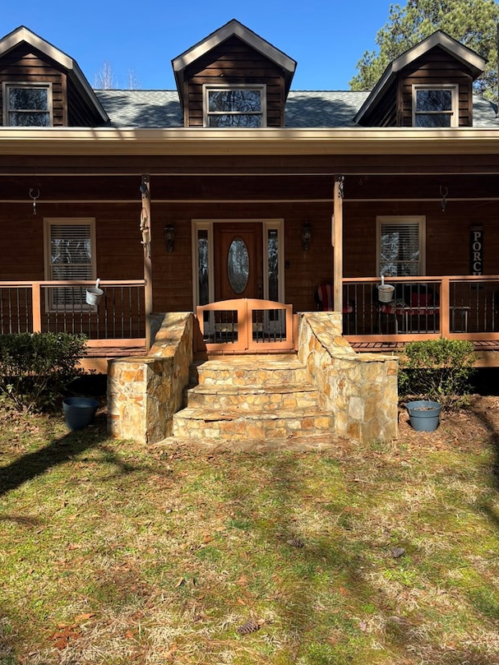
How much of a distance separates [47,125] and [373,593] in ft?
29.9

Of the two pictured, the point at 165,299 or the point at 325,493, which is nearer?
the point at 325,493

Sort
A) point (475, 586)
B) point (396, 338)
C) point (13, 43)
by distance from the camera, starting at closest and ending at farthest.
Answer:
point (475, 586), point (396, 338), point (13, 43)

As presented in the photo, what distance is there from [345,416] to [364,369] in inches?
22.7

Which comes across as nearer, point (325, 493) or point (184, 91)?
point (325, 493)

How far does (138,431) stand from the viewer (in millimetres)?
5278

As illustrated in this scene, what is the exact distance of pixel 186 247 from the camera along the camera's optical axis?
31.5ft

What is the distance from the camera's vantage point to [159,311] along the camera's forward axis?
962 cm

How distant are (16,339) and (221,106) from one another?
19.1ft

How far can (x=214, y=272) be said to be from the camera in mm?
9818

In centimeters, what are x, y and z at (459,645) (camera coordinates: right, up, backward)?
(104, -155, -242)

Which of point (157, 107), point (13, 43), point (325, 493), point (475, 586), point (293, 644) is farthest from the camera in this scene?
point (157, 107)

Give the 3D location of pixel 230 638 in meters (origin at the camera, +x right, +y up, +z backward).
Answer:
(-0.10, -1.55, -2.46)

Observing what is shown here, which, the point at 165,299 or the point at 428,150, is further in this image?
the point at 165,299

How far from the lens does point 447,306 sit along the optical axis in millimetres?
7159

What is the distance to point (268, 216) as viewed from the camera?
968 centimetres

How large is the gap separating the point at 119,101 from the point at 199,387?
8415mm

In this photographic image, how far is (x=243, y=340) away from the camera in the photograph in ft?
23.7

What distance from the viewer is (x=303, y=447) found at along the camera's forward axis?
5277 mm

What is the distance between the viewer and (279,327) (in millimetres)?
9634

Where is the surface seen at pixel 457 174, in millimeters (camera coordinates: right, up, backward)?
(3285, 2494, -7600)

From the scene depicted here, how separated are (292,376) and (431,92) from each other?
6589mm

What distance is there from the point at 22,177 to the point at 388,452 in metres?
6.67
